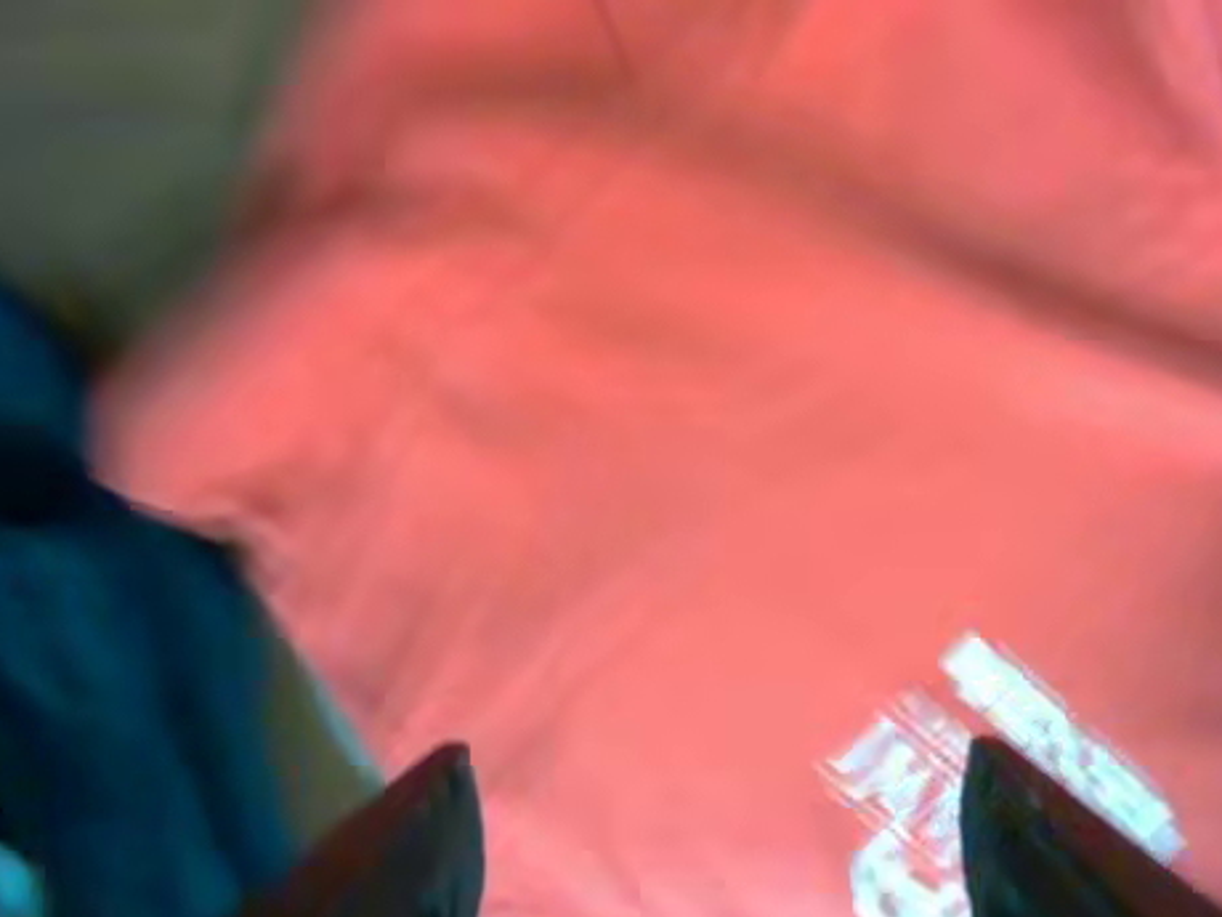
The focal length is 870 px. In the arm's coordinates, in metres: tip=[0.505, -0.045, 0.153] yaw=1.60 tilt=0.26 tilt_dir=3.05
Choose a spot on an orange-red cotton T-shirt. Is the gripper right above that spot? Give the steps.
Orange-red cotton T-shirt: pixel (806, 400)
Going straight down, the gripper lands at: (707, 483)
Error right in the image ≈ 0.029 m
Error up in the image ≈ 0.025 m
Image right, in the arm's axes = (cos(yaw), sin(yaw)) = (cos(1.60), sin(1.60)) = (-0.029, 1.000)
Image up, in the arm's axes = (-sin(yaw), cos(yaw)) = (-1.000, -0.029)
Move = error right * image right + error up * image up = 0.029 * (-0.029, 1.000) + 0.025 * (-1.000, -0.029) = (-0.026, 0.028) m
Target = tip + move = (0.505, -0.045) + (-0.026, 0.028) = (0.479, -0.017) m
Length of the move = sqrt((-0.026)^2 + 0.028^2) = 0.038 m
Lined up (within 0.02 m)? 0.038 >= 0.02, so no
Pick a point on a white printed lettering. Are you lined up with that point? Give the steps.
White printed lettering: pixel (1037, 716)
Going straight down, the gripper lands at: (707, 483)
Error right in the image ≈ 0.106 m
Error up in the image ≈ -0.076 m
Image right, in the arm's axes = (cos(yaw), sin(yaw)) = (cos(1.60), sin(1.60)) = (-0.029, 1.000)
Image up, in the arm's axes = (-sin(yaw), cos(yaw)) = (-1.000, -0.029)
Move = error right * image right + error up * image up = 0.106 * (-0.029, 1.000) + (-0.076) * (-1.000, -0.029) = (0.073, 0.108) m
Target = tip + move = (0.505, -0.045) + (0.073, 0.108) = (0.578, 0.063) m
Length of the move = sqrt(0.073^2 + 0.108^2) = 0.130 m
Lined up (within 0.02 m)? 0.130 >= 0.02, so no
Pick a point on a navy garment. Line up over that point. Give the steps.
Navy garment: pixel (35, 668)
Going straight down, the gripper lands at: (707, 483)
Error right in the image ≈ -0.170 m
Error up in the image ≈ -0.039 m
Image right, in the arm's axes = (cos(yaw), sin(yaw)) = (cos(1.60), sin(1.60)) = (-0.029, 1.000)
Image up, in the arm's axes = (-sin(yaw), cos(yaw)) = (-1.000, -0.029)
Move = error right * image right + error up * image up = -0.170 * (-0.029, 1.000) + (-0.039) * (-1.000, -0.029) = (0.044, -0.169) m
Target = tip + move = (0.505, -0.045) + (0.044, -0.169) = (0.549, -0.214) m
Length of the move = sqrt(0.044^2 + (-0.169)^2) = 0.175 m
Lined up to begin with (within 0.02 m)? 0.175 >= 0.02, so no
